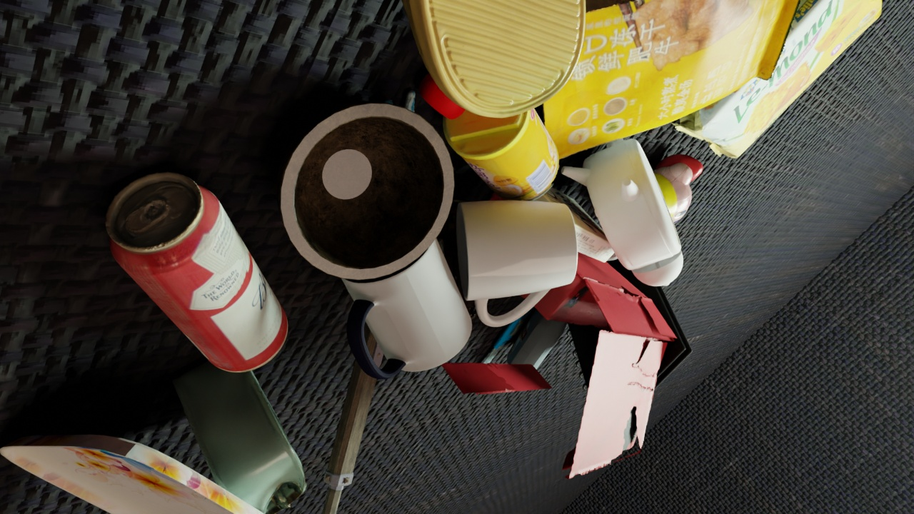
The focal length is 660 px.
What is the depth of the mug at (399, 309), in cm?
51.3
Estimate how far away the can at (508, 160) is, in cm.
52.1
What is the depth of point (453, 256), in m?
0.583
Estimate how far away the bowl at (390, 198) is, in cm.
45.4
